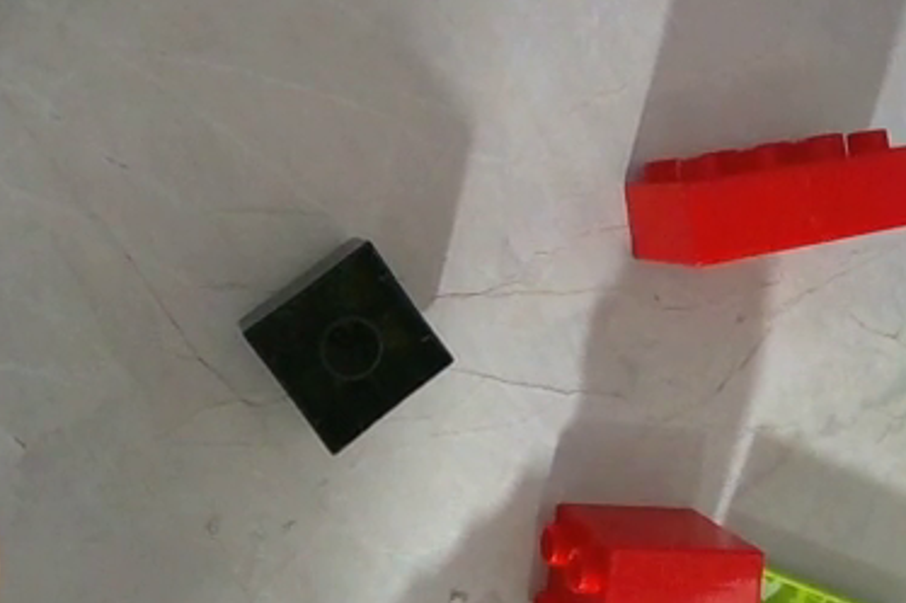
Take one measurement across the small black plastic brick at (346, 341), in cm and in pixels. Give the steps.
Real size ≈ 3.1 cm
Opposite edges: (285, 388), (407, 297)
Size in the image = √((407 − 285)² + (388 − 297)²) = 152 px
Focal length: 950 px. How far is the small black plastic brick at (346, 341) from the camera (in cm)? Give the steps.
Depth = focal length × real size / size in the image = 950 × 3.1 / 152 = 19.4 cm
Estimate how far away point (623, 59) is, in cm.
24.1
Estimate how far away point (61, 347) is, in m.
0.202
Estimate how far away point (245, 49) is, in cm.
21.4
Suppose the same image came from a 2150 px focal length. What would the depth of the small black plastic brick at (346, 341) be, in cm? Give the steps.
Depth = focal length × real size / size in the image = 2150 × 3.1 / 152 = 43.8 cm
